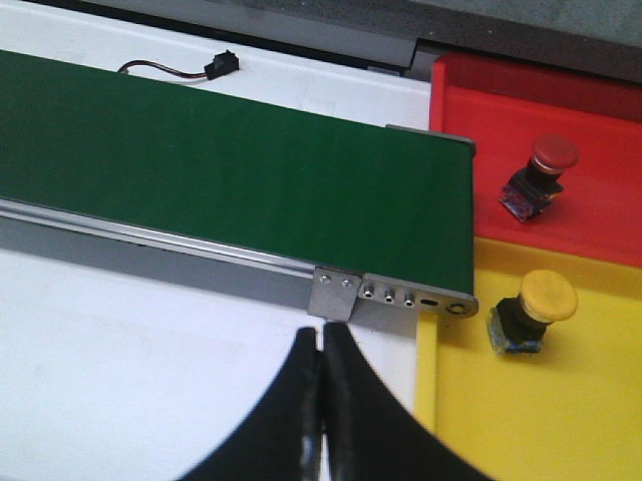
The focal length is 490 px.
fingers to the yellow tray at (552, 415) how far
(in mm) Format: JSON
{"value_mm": 309}
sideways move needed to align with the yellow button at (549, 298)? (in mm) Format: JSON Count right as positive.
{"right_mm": 149}
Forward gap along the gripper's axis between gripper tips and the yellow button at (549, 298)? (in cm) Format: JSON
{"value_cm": 19.6}
